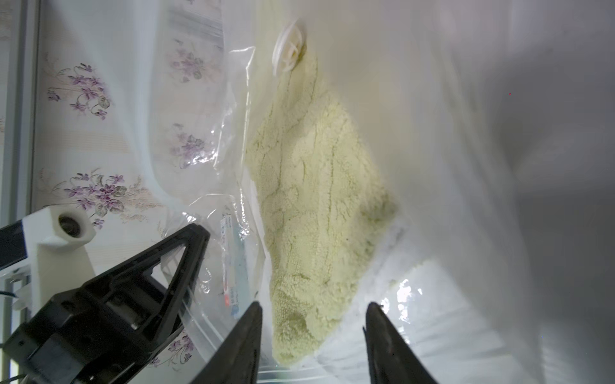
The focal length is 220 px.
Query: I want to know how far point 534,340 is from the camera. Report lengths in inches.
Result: 3.6 in
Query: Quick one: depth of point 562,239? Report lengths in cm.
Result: 8.4 cm
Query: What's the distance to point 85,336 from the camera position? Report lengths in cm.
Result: 13.4 cm
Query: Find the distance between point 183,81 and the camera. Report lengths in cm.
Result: 57.6 cm
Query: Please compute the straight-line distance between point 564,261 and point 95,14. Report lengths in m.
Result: 0.823 m
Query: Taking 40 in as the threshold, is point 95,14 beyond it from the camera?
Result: Nope
